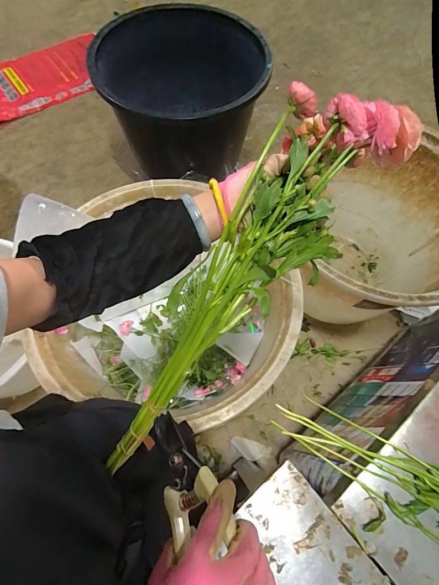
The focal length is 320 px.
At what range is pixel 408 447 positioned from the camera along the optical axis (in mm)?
534

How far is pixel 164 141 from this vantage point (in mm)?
1337

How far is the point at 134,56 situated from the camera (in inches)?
57.54

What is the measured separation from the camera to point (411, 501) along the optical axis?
1.644 ft

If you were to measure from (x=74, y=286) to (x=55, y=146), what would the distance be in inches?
75.71

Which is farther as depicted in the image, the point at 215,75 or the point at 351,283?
the point at 215,75

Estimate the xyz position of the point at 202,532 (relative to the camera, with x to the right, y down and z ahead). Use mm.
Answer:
(-14, 194, 258)

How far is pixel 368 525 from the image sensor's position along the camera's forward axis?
0.490 m

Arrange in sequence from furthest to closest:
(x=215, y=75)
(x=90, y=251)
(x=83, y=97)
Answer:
(x=83, y=97)
(x=215, y=75)
(x=90, y=251)

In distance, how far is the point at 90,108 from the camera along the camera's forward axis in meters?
1.962

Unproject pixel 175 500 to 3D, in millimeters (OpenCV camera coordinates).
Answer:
(-42, 200, 307)

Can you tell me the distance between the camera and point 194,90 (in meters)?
1.629

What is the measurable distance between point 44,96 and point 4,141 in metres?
0.382

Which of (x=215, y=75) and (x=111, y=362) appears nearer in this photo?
(x=111, y=362)

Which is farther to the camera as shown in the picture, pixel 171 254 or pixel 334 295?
pixel 334 295

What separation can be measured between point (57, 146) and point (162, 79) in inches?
28.81

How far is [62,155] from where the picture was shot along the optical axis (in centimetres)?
177.5

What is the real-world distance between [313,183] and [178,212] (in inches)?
5.60

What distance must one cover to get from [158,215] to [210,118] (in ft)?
3.408

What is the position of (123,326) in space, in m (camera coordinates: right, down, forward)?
(-0.326, 0.115, 1.079)

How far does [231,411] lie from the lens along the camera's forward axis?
737 millimetres

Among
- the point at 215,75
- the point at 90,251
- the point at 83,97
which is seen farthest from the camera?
the point at 83,97

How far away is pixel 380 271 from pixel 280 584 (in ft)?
4.571
